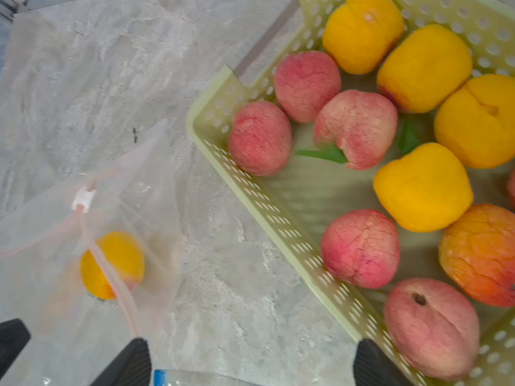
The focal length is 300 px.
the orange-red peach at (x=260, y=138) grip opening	2.3 inches.
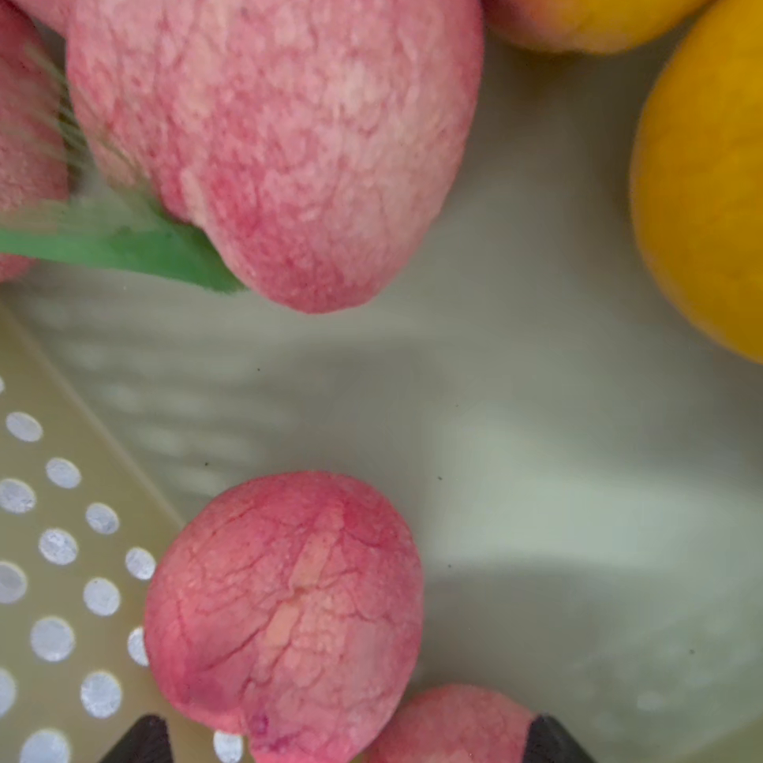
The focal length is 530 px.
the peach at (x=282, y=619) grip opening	2.2 inches.
